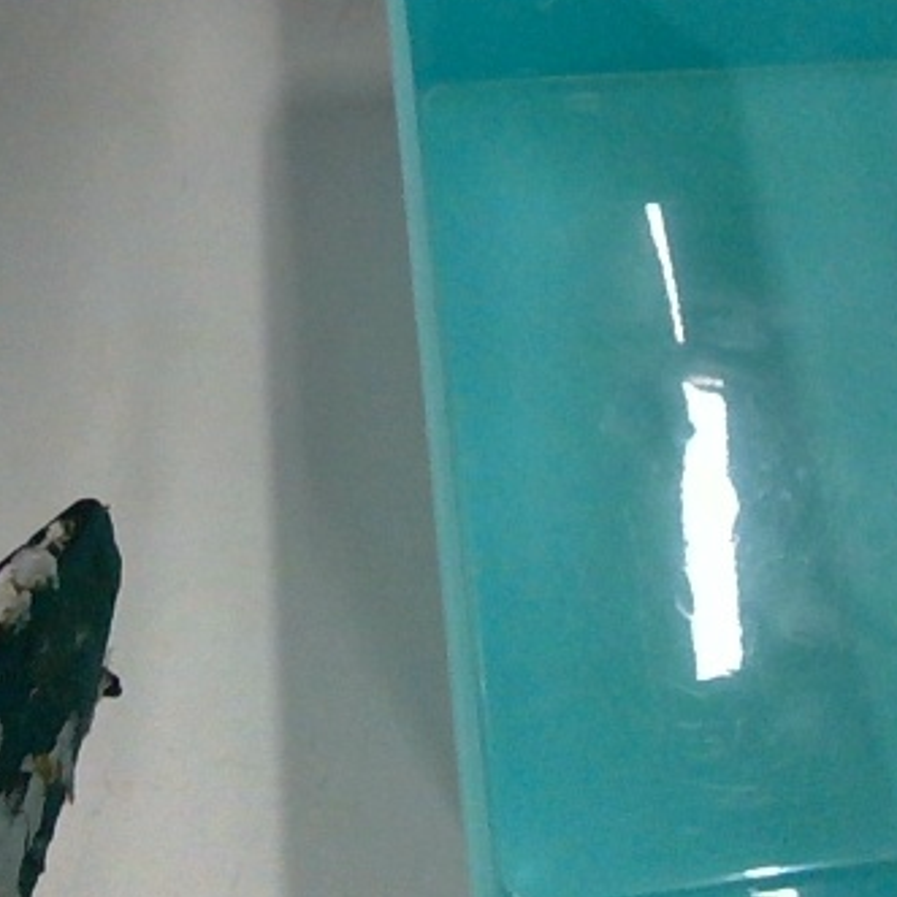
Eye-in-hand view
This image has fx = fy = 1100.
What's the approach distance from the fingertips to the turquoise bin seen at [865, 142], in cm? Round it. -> roughly 23 centimeters
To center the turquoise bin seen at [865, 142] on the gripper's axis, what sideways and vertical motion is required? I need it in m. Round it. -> 0.11 meters right, 0.06 meters down
